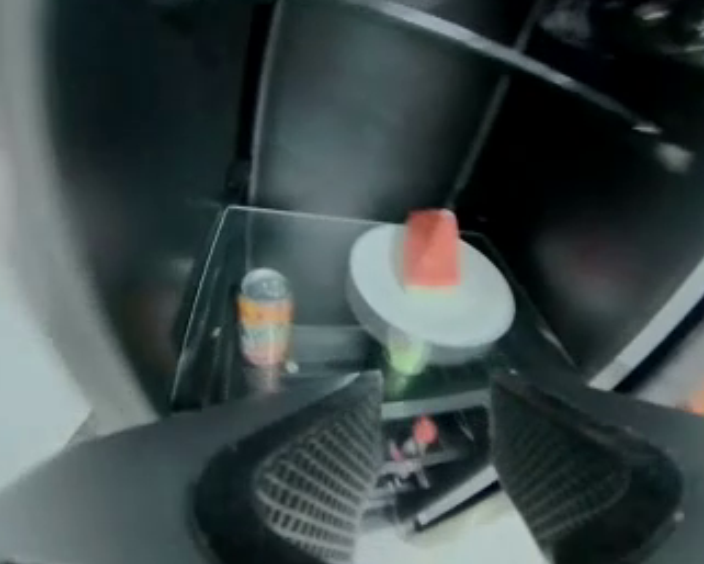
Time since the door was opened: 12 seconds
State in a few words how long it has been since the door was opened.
12 seconds

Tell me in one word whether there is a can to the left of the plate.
Yes

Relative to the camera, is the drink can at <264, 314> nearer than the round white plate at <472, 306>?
no

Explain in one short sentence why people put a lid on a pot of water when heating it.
A lid traps heat and steam, so the water boils faster.

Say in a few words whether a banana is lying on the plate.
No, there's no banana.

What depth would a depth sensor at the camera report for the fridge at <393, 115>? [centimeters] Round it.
~35 centimeters

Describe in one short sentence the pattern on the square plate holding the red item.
The plate is actually round, and it looks plain white.

